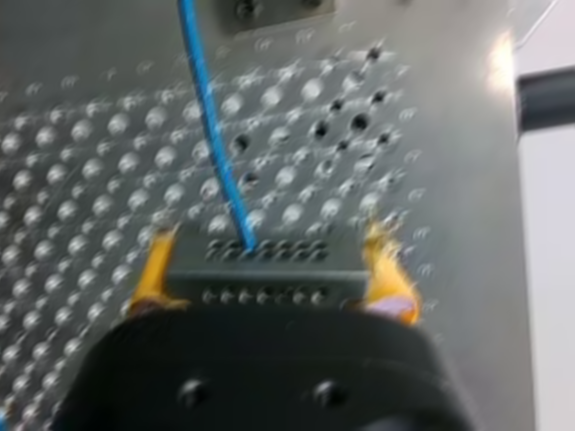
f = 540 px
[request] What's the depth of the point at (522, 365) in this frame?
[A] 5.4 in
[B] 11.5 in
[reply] [B] 11.5 in
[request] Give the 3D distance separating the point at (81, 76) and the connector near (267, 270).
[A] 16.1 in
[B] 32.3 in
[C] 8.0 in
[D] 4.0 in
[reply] [C] 8.0 in
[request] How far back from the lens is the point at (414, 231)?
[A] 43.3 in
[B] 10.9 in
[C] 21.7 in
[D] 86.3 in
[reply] [B] 10.9 in
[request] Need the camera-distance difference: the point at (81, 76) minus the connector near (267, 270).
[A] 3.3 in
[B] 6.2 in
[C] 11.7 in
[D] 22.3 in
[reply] [B] 6.2 in
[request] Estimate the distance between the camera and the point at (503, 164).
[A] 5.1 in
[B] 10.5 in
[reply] [B] 10.5 in
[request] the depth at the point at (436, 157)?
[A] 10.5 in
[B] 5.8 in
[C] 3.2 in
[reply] [A] 10.5 in
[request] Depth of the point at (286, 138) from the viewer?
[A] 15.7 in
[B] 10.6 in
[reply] [B] 10.6 in
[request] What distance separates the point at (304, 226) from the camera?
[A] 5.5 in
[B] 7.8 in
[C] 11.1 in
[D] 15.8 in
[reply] [C] 11.1 in
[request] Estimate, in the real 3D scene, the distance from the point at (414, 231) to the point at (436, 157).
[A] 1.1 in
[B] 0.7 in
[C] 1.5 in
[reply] [C] 1.5 in
